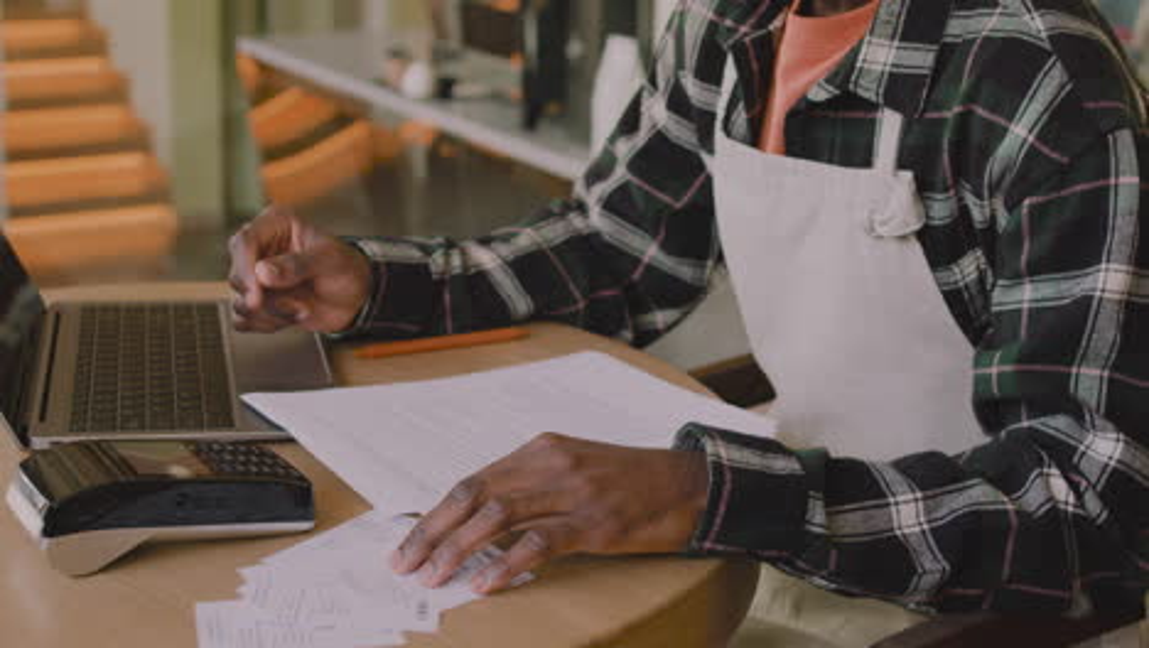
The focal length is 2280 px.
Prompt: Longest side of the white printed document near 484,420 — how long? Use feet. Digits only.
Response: 1.1

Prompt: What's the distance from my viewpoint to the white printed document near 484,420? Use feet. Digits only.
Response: 4.7

